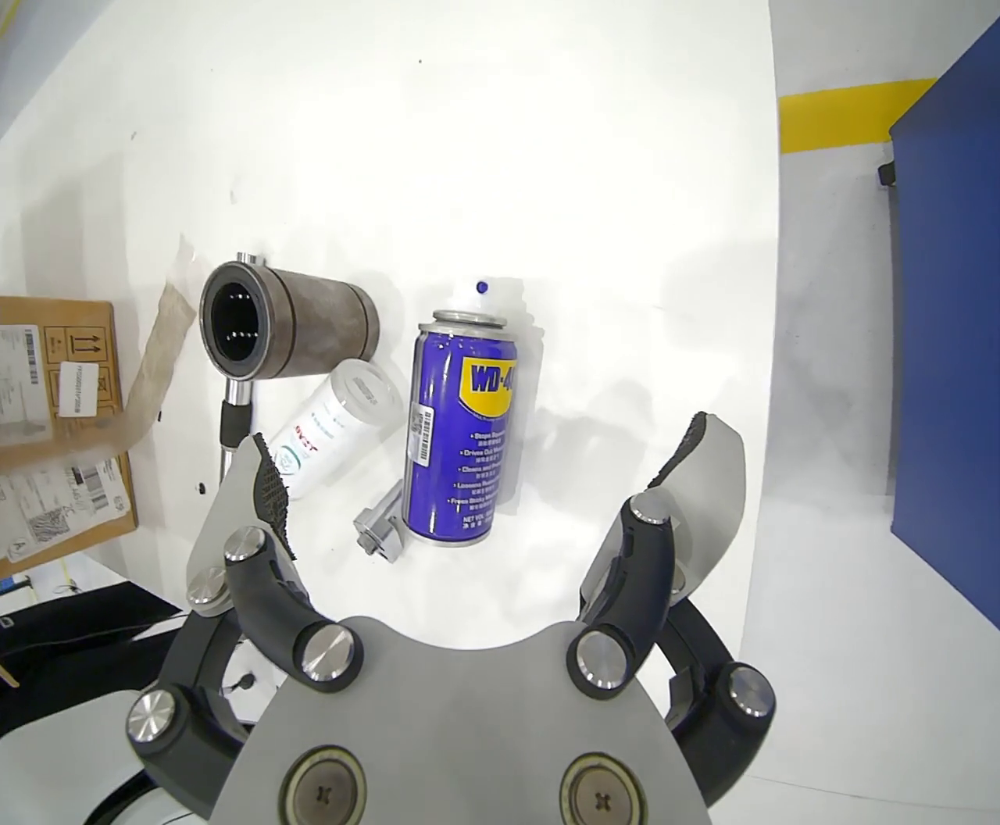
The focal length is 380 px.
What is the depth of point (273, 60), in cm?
21.6
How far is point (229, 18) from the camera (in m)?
0.23
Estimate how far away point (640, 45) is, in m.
0.14
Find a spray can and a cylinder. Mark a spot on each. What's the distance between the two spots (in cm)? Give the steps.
Spray can: pixel (460, 423), depth ≈ 15.2 cm
Cylinder: pixel (291, 323), depth ≈ 15.8 cm
Gap in the image plane ≈ 8.2 cm
Depth gap = 15.8 - 15.2 = 0.6 cm
Straight-line distance = √(gap in the image plane² + depth gap²) = √(8.2² + 0.6²) = 8.2 cm
